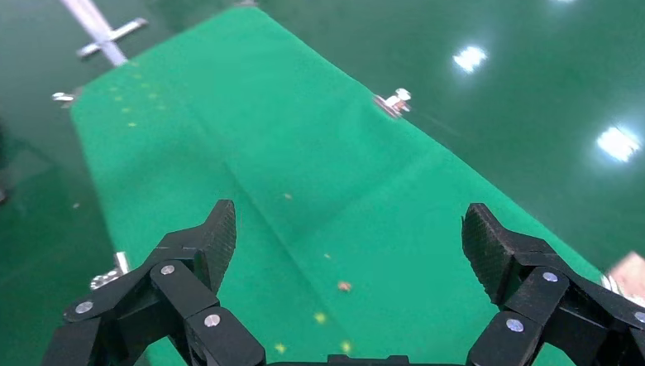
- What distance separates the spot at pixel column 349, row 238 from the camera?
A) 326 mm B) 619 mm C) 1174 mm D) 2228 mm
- B
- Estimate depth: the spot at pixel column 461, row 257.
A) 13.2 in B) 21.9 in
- B
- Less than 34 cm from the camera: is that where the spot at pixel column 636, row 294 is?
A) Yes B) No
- B
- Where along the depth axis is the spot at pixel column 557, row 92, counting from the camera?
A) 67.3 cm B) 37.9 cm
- A
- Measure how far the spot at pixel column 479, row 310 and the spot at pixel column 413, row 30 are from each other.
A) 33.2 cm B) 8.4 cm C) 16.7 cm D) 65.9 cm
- D
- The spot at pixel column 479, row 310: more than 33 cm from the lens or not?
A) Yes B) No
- A
